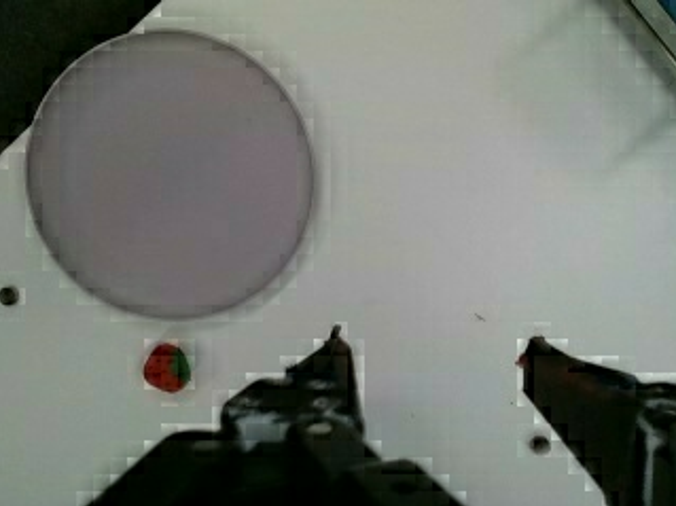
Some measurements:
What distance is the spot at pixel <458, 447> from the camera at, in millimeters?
around 556 millimeters
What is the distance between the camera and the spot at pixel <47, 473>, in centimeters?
around 54.4 centimeters
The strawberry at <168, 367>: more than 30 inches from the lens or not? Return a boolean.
false
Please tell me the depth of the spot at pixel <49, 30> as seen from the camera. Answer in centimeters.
around 131.8 centimeters
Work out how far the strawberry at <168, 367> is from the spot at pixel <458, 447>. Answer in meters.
around 0.252 meters
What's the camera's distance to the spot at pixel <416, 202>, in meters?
around 0.549 meters
